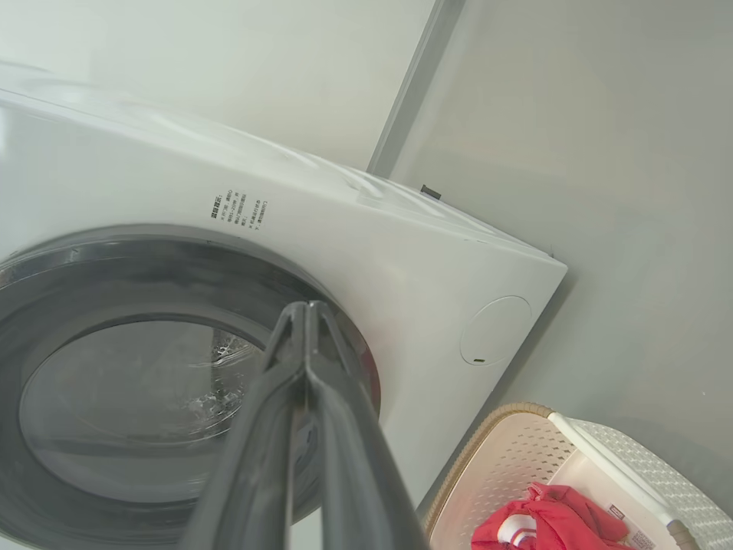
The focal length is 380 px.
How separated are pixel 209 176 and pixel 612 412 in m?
0.529

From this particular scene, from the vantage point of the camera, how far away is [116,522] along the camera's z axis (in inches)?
17.04

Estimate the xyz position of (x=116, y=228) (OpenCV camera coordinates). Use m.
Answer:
(-0.227, -0.043, 0.322)

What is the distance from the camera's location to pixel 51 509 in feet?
1.277

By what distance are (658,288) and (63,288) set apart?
24.62 inches

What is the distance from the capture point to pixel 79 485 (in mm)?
410

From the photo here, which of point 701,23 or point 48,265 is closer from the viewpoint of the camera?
point 48,265

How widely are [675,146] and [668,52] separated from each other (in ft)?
0.442

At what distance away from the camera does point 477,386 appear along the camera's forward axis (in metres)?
0.574

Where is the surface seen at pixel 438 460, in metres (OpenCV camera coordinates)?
(0.117, 0.304, 0.610)

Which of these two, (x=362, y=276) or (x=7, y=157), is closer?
(x=7, y=157)

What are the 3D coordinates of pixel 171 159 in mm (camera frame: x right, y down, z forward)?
(-175, -104, 327)

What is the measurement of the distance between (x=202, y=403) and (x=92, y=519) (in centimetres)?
21.5

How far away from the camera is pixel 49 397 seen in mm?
358

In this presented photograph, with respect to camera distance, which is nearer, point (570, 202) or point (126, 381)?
point (126, 381)

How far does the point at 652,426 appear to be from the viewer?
434 millimetres

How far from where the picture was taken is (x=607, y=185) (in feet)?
1.841

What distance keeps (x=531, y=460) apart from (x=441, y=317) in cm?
21.0

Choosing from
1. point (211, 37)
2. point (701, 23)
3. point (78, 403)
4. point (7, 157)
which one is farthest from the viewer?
point (211, 37)

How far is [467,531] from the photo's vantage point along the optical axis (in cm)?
50.2

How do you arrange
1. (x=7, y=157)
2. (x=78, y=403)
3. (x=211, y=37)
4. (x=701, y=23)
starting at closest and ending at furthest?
(x=7, y=157) < (x=78, y=403) < (x=701, y=23) < (x=211, y=37)

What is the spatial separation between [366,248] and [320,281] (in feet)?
0.205

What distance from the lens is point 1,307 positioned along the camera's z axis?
28.2 centimetres
